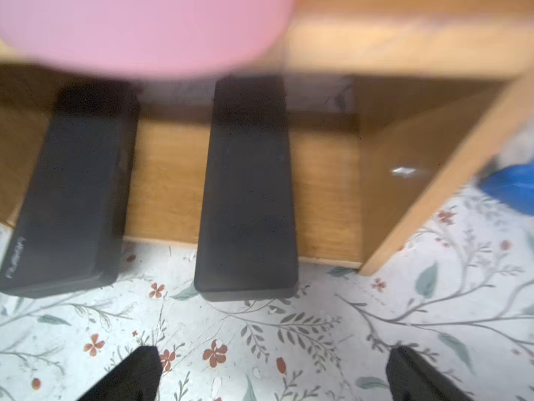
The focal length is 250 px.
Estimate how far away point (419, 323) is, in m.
0.19
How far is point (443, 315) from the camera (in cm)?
19.0
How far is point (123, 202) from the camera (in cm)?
21.7
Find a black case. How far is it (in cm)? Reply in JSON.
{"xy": [247, 263], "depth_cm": 16.8}
